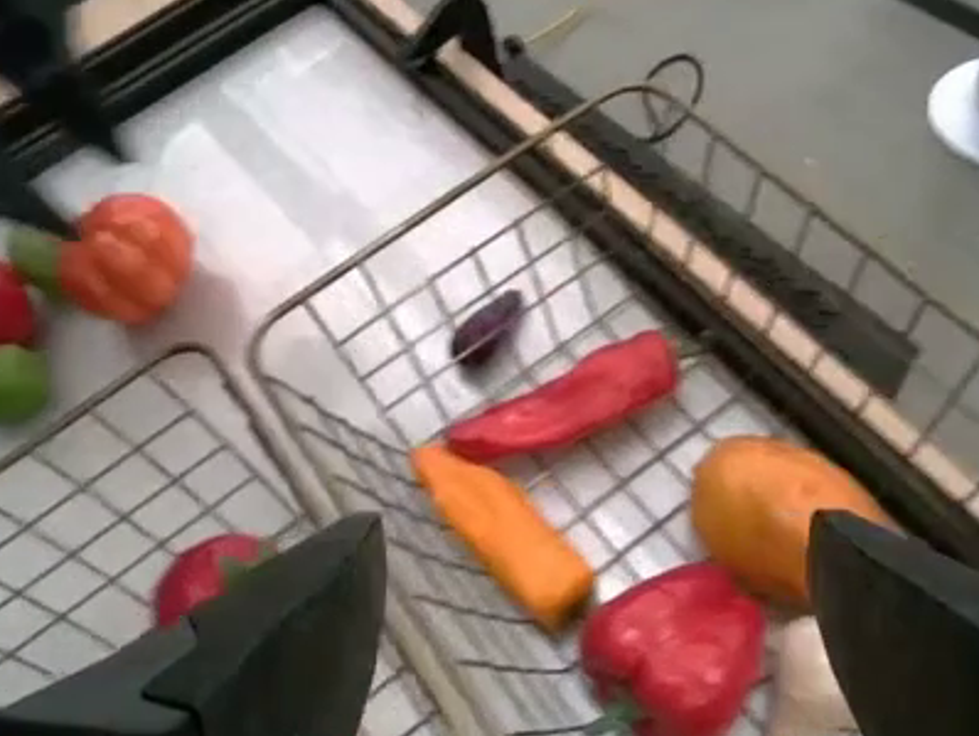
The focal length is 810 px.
> Is a finger opening of 7.9 cm too small for the red pepper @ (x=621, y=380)? Yes or no?
No
> Using the carrot as the origin, is the red pepper up or down along the image's vertical axis?
Up
